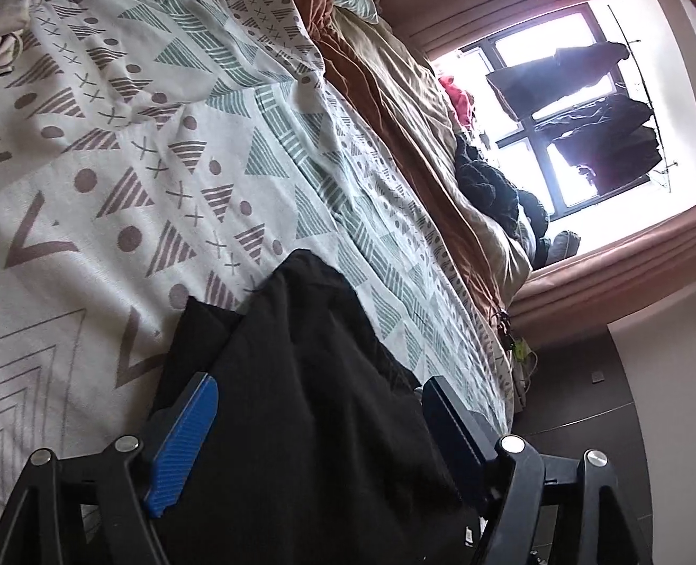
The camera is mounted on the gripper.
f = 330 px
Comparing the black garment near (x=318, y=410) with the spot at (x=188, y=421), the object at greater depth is the black garment near (x=318, y=410).
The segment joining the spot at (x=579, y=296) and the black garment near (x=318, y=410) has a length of 1906 millimeters.
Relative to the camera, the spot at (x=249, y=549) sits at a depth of 123 millimeters.
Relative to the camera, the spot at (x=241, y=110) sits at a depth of 285 millimeters.
